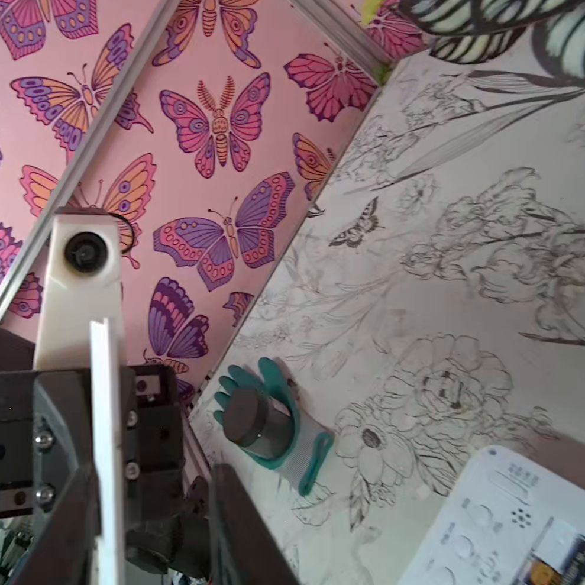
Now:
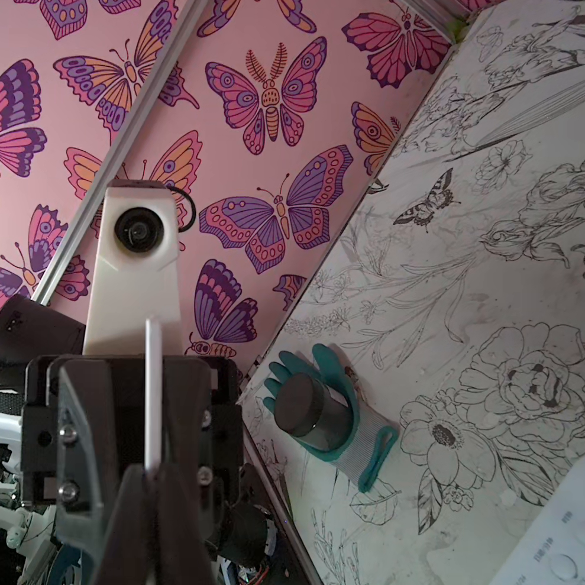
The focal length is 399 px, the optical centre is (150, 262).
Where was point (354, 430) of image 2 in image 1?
[295, 438]
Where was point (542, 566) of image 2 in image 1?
[447, 548]
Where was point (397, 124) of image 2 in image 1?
[333, 155]
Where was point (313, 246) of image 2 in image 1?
[260, 266]
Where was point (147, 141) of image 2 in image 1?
[103, 161]
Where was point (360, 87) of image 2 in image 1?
[300, 120]
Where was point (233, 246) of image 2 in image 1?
[186, 265]
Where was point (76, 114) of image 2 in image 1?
[32, 133]
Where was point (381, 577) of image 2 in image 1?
[318, 575]
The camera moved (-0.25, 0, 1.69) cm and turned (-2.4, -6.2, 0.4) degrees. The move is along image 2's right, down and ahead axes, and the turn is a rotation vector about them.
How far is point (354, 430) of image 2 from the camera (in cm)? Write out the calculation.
Match in image 1: (295, 438)
Lens distortion: small, but non-square pixels can throw off triangulation
Depth by eye ~ 45.4 cm
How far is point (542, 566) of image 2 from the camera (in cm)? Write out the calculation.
Match in image 1: (447, 548)
Lens distortion: small, but non-square pixels can throw off triangulation
Depth by eye ~ 23.6 cm
